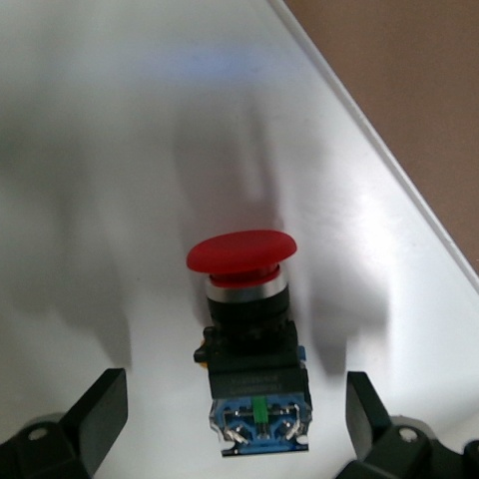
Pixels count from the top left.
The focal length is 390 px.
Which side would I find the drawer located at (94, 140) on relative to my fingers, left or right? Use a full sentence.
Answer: The drawer located at (94, 140) is positioned to the gripper's left.
